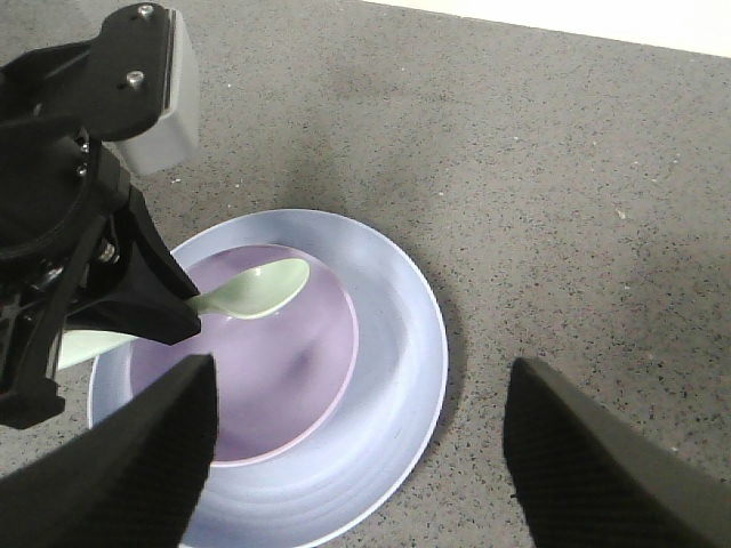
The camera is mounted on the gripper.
Q1. Should you shift left or right to be lined up with the lilac bowl?
A1. The lilac bowl? left.

Q2. How far would my fingertips travel in a straight line to get to the spoon?
A2. Roughly 20.1 centimeters.

